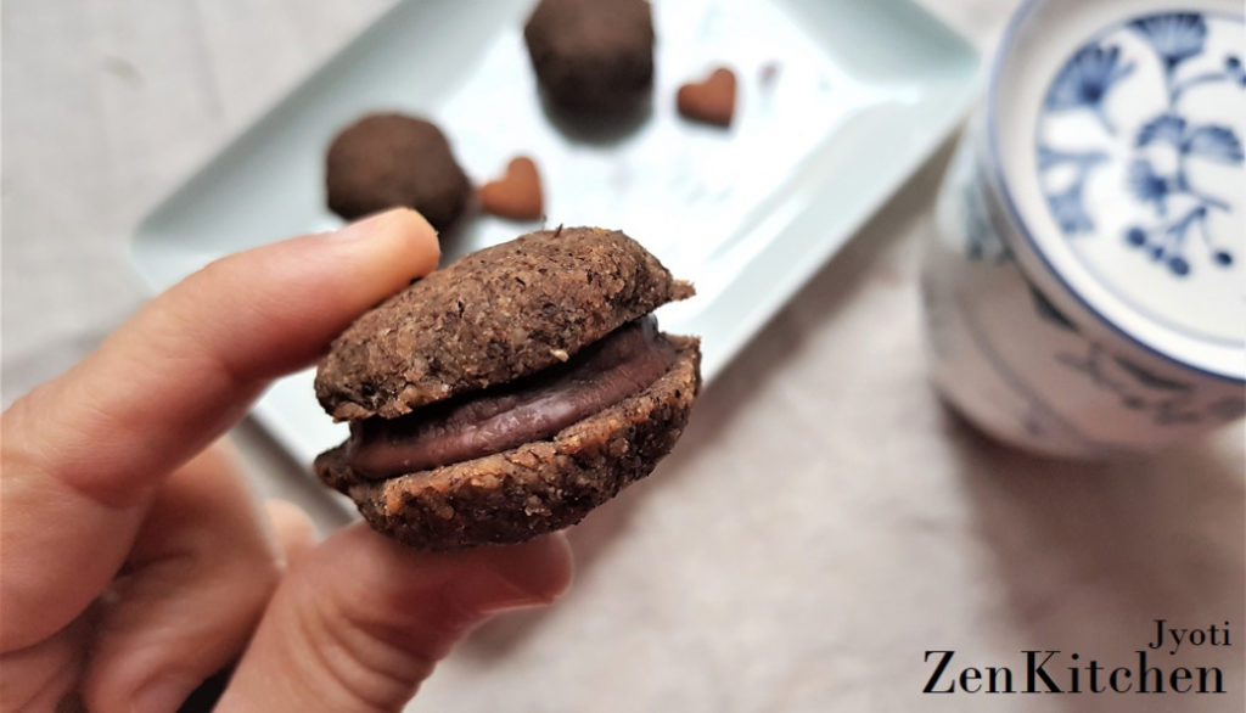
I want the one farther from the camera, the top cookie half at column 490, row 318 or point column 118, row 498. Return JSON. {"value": "point column 118, row 498"}
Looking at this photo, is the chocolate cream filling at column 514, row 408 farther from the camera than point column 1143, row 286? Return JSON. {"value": false}
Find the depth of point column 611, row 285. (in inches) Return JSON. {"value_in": 6.2}
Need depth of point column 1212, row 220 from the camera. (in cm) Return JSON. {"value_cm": 19.2}
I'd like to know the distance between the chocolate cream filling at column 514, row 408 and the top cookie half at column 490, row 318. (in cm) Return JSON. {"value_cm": 1.0}
